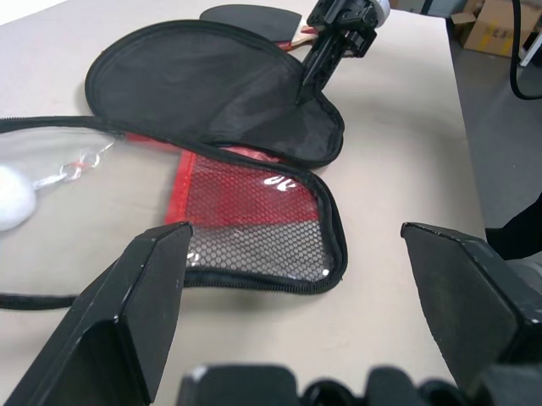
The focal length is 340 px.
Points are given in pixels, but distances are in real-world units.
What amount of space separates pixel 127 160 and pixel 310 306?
0.584ft

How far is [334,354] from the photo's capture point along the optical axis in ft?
0.587

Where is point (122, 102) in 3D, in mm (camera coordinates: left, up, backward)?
(138, 94, -308)

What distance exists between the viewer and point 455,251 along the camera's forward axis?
0.076 metres

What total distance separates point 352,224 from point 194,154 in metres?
0.131

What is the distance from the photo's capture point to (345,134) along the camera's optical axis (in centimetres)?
32.2

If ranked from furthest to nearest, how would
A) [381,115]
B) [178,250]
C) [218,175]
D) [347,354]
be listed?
[381,115], [218,175], [347,354], [178,250]

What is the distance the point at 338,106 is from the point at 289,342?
25.9 centimetres

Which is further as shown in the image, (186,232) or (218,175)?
(218,175)

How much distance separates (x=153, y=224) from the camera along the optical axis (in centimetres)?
22.2

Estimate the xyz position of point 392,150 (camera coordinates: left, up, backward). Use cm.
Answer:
(-11.5, 5.1, -31.5)

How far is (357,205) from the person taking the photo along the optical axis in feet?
0.853

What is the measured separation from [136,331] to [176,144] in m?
0.214

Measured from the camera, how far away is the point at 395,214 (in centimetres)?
25.8

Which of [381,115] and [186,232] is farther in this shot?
[381,115]

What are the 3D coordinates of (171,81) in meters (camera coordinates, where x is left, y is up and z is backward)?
(0.103, 0.127, -0.342)

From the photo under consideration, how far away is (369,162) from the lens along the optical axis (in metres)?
0.298

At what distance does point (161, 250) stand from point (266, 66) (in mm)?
345

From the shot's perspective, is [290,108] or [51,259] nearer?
[51,259]

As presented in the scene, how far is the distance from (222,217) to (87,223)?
0.088 m

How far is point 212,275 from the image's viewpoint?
18.8 centimetres

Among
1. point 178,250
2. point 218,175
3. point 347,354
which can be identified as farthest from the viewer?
point 218,175

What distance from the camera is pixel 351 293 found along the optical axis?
0.205 m
